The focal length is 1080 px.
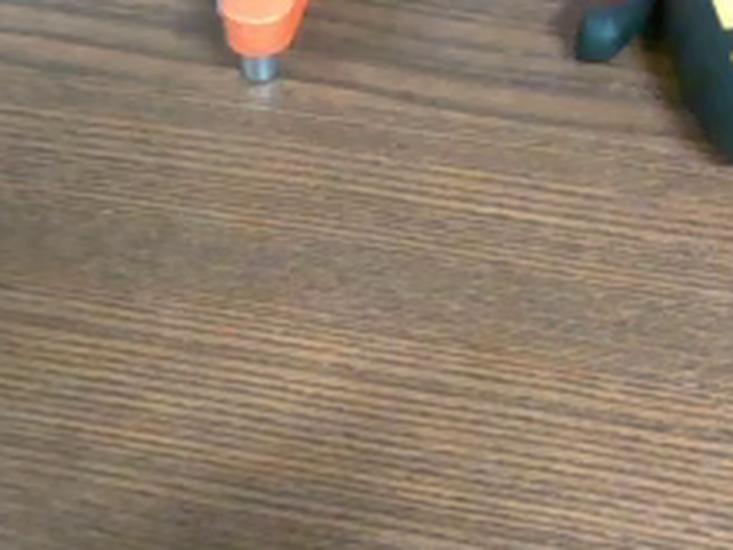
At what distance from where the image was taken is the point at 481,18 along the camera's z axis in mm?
266

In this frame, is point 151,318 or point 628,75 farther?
point 628,75

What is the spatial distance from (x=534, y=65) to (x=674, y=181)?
4.3cm

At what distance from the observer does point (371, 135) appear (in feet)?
0.799

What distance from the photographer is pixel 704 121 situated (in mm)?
243

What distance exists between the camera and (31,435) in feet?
0.653

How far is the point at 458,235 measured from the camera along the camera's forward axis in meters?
0.229

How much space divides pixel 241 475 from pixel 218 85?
0.098 metres

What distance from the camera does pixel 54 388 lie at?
205 millimetres

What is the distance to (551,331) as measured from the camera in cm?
21.6

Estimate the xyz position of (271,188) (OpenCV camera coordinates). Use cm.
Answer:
(-2.1, -1.8, 23.4)

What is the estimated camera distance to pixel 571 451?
7.93 inches

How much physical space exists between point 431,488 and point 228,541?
0.038m

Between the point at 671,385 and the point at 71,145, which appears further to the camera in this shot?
the point at 71,145

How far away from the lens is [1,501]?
0.626 ft

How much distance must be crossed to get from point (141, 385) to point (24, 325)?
28mm

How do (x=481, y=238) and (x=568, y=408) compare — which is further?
(x=481, y=238)

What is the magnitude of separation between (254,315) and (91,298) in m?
0.034

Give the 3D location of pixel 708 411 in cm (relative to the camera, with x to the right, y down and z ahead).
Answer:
(6.4, 2.6, 20.8)

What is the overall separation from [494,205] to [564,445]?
0.057m

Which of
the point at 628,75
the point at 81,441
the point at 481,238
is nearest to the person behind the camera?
the point at 81,441

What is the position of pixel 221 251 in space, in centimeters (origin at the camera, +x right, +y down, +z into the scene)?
(-3.0, -0.4, 22.5)

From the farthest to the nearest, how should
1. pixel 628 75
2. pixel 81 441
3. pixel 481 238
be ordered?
pixel 628 75 → pixel 481 238 → pixel 81 441
